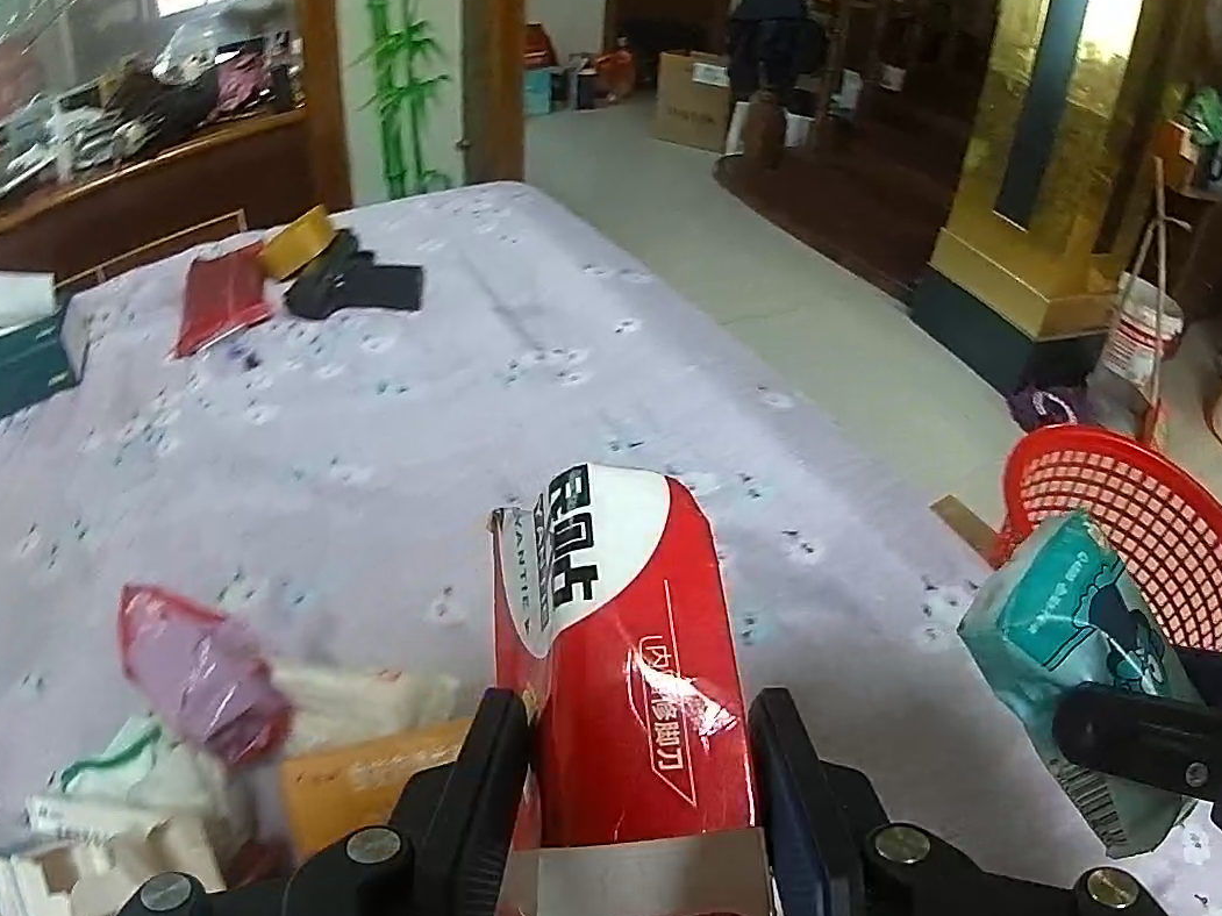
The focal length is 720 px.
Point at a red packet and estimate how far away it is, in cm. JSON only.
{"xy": [640, 849], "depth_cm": 9.1}
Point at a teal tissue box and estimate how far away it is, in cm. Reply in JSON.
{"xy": [33, 360], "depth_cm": 39.8}
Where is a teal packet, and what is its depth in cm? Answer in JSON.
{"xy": [1059, 618], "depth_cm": 13.2}
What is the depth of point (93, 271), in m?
0.65
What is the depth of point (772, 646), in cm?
31.6
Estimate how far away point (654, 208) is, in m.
2.61
